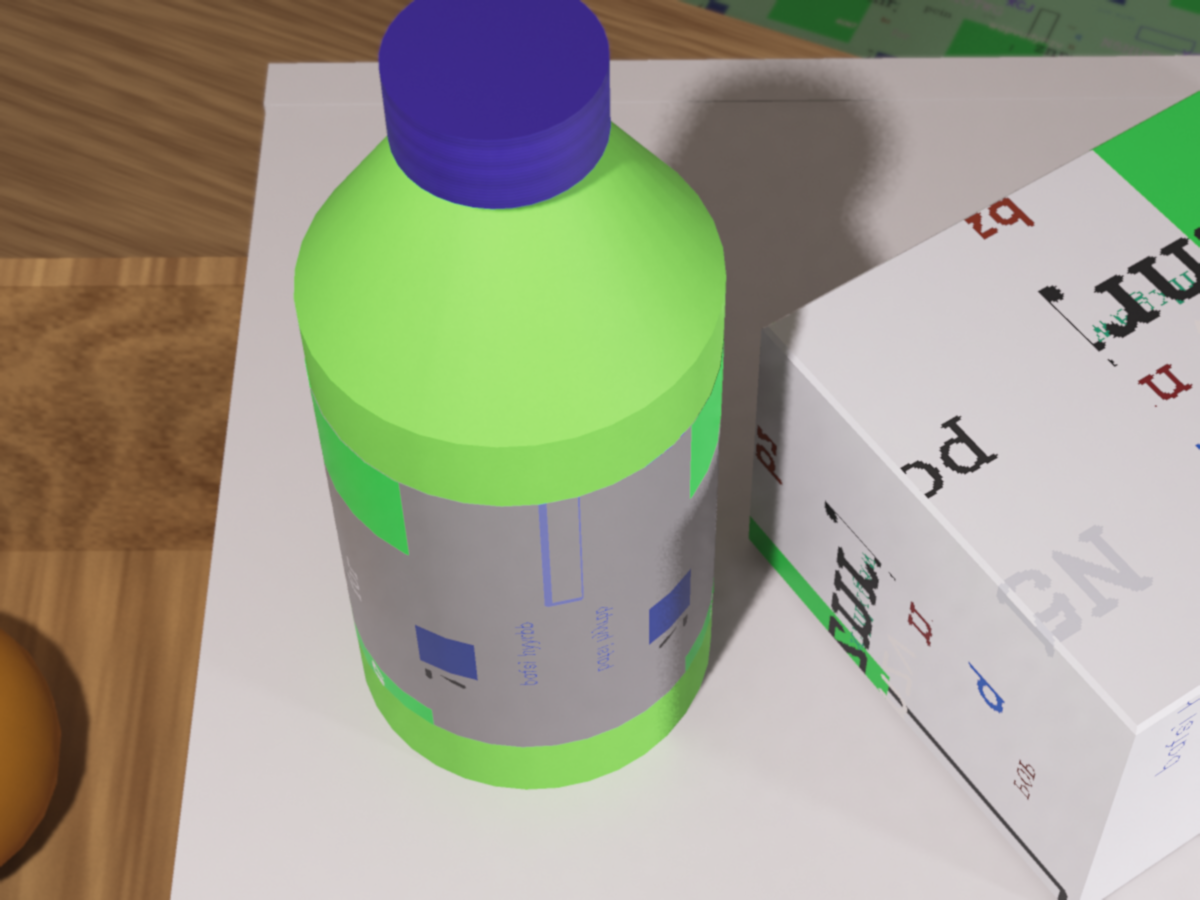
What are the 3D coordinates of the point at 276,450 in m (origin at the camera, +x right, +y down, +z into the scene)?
(-0.061, 0.000, 0.446)

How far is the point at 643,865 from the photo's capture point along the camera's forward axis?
394 mm

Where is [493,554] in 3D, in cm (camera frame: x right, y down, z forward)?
(-1.6, 1.5, 34.4)

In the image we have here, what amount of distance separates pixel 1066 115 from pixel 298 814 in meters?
0.219

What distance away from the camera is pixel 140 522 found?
0.597m

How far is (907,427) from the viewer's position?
1.210 ft

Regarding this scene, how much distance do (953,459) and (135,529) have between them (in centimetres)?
29.1

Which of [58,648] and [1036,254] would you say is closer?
[1036,254]

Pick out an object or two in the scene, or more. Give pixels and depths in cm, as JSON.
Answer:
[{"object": "bottle", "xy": [518, 401], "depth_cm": 32.0}]

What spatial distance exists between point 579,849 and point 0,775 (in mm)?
176

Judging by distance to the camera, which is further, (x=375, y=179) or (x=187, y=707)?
(x=187, y=707)

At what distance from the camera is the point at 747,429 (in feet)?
1.466

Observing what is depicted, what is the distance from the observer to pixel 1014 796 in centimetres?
38.3

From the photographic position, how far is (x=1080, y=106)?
19.49 inches

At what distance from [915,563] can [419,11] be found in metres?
0.123

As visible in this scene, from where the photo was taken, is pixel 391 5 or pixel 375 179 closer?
pixel 375 179

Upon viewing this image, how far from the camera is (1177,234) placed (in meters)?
0.391

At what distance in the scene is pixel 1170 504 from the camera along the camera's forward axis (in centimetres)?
36.0
